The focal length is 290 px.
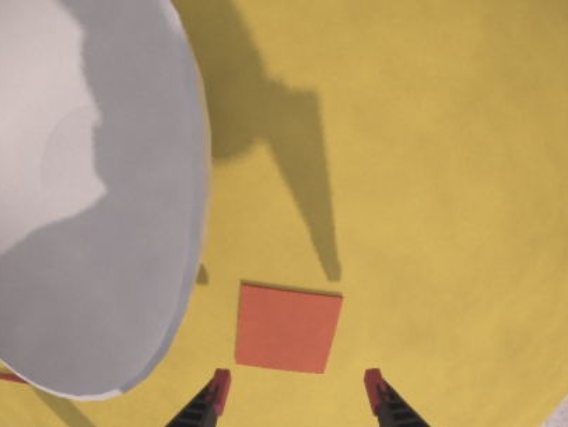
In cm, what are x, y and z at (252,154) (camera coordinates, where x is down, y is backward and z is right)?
(-2.9, -13.7, -1.5)

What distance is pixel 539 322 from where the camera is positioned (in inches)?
6.03

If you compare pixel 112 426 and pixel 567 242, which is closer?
pixel 567 242

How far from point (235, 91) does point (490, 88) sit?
144 mm

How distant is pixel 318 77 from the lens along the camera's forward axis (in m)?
0.130

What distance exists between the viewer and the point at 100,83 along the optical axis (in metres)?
0.124

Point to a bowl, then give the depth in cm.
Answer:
[73,177], 13.6 cm

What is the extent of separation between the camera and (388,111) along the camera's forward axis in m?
0.132

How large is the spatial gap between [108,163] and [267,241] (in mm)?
98

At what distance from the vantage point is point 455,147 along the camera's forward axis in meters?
0.134

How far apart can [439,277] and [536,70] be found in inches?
6.19

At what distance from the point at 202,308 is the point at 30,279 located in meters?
0.117

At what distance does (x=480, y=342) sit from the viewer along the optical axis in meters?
0.155

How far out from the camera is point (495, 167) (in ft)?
0.441

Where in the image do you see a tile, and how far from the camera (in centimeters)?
[286,328], 15.1 centimeters

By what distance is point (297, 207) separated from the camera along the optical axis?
0.141m

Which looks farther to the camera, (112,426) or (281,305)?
(112,426)

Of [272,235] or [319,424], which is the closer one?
[272,235]

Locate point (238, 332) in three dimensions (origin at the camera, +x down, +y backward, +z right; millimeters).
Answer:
(67, -152, -26)
